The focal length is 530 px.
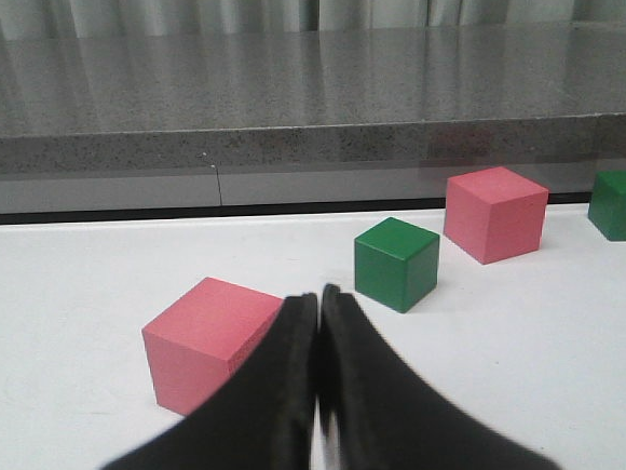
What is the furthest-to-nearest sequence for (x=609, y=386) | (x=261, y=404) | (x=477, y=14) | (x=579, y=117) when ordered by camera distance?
(x=477, y=14)
(x=579, y=117)
(x=609, y=386)
(x=261, y=404)

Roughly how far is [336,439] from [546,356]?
325mm

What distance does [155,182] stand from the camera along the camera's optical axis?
549mm

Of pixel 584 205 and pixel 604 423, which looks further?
pixel 584 205

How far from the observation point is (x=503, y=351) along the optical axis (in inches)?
14.68

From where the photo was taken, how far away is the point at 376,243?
40.9 cm

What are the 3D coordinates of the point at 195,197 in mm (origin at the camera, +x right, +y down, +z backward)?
(-124, -40, -560)

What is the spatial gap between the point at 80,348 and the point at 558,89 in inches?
22.10

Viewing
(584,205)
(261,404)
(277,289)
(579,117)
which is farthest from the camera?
(584,205)

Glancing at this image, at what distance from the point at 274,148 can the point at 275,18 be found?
2.354ft

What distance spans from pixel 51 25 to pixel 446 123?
97.3cm

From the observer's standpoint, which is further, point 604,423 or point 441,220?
point 441,220

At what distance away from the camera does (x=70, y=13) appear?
1087 millimetres

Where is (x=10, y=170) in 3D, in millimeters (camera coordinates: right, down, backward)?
(-303, -65, -535)

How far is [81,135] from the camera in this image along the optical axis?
51.4 centimetres

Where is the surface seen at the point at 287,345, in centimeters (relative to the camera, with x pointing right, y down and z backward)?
(-0.5, 2.0, -9.7)

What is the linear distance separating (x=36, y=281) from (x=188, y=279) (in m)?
0.13

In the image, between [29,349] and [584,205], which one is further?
[584,205]

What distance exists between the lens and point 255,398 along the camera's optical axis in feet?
0.25

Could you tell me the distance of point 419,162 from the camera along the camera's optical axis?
1.743 feet

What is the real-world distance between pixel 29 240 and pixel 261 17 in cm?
78.4

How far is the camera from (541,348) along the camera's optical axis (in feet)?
1.23

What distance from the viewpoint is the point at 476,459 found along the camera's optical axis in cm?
6.2
